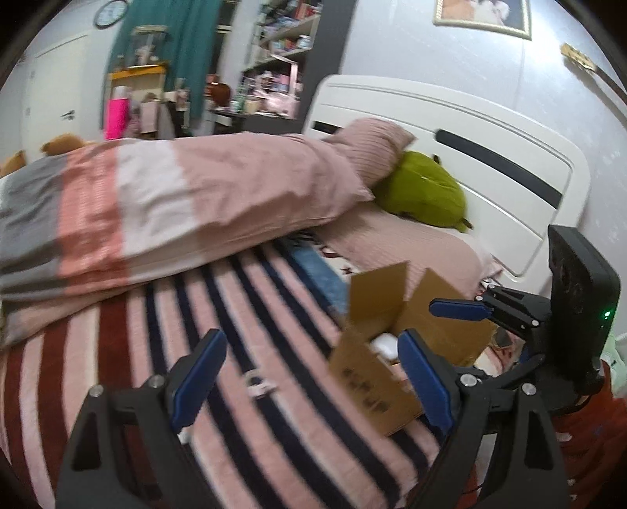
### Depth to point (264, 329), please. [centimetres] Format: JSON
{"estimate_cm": 41.4}

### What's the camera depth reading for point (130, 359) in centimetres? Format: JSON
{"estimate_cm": 28.9}

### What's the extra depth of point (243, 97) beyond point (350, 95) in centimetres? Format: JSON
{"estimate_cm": 28.0}

